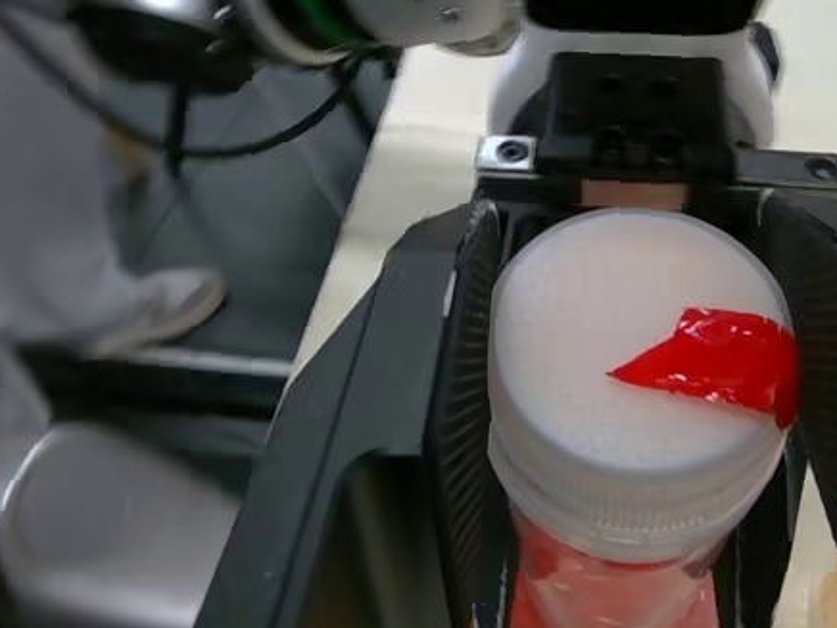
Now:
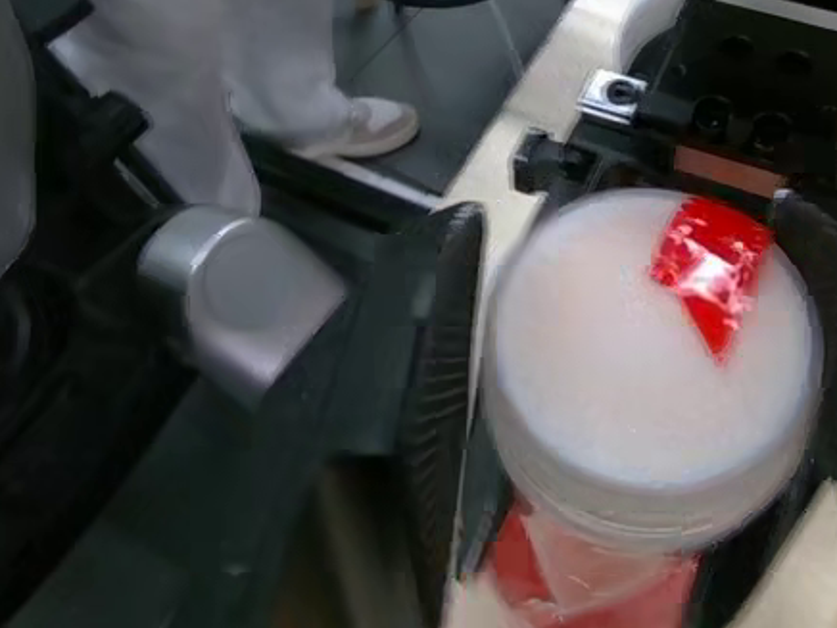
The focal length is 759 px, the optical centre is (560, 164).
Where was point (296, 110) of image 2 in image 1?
[81, 304]
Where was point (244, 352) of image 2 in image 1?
[87, 588]
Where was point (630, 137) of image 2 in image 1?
[532, 188]
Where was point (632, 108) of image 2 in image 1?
[528, 161]
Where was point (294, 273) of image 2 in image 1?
[129, 477]
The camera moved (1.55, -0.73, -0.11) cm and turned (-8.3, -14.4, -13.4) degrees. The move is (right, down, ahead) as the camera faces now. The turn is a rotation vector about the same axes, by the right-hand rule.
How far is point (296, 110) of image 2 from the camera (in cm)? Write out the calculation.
In image 1: (81, 304)
Lens distortion: too large to triangulate
Depth by eye ≈ 105.1 cm
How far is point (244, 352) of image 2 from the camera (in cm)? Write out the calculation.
In image 1: (87, 588)
Lens distortion: too large to triangulate
Depth by eye ≈ 40.5 cm
